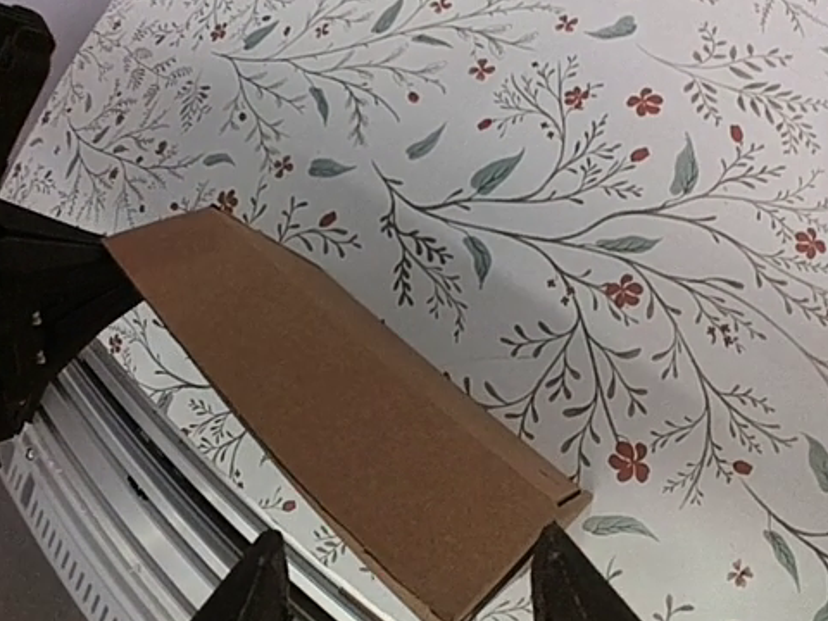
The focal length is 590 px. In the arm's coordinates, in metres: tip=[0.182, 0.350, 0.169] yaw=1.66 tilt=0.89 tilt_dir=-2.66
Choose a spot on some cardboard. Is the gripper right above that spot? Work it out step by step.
Cardboard: at (423, 483)
Spot straight below the gripper: (497, 524)
Offset right in the picture ≈ -0.020 m
Offset up in the picture ≈ 0.012 m
Picture right, in the arm's axes = (cos(yaw), sin(yaw)) = (cos(1.66), sin(1.66)) = (-0.089, 0.996)
Picture up, in the arm's axes = (-sin(yaw), cos(yaw)) = (-0.996, -0.089)
Move = offset right * picture right + offset up * picture up = -0.020 * (-0.089, 0.996) + 0.012 * (-0.996, -0.089) = (-0.010, -0.021) m
Goal = tip + move = (0.182, 0.350) + (-0.010, -0.021) = (0.172, 0.329) m
Distance to move = sqrt((-0.010)^2 + (-0.021)^2) = 0.023 m
Lined up (within 0.02 m)? 0.023 >= 0.02, so no
